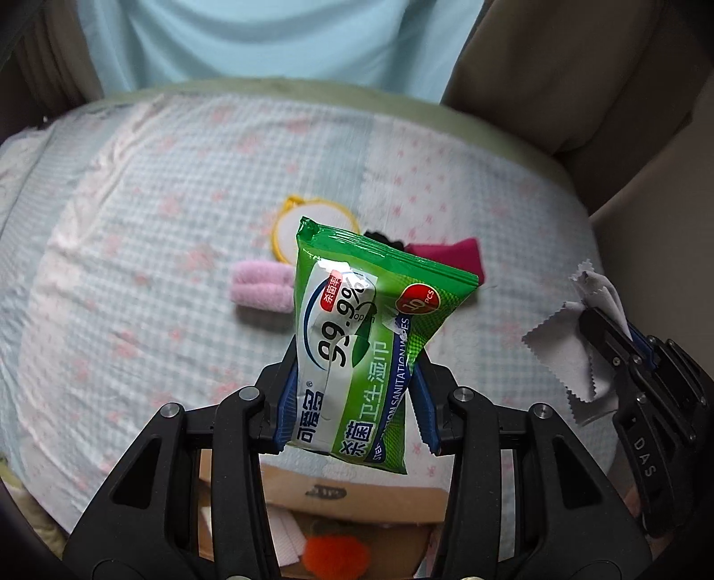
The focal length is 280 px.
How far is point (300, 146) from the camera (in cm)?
38.7
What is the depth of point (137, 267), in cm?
28.5
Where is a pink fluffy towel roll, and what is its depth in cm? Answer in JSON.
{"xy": [261, 284], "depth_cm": 26.5}
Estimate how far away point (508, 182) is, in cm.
42.9
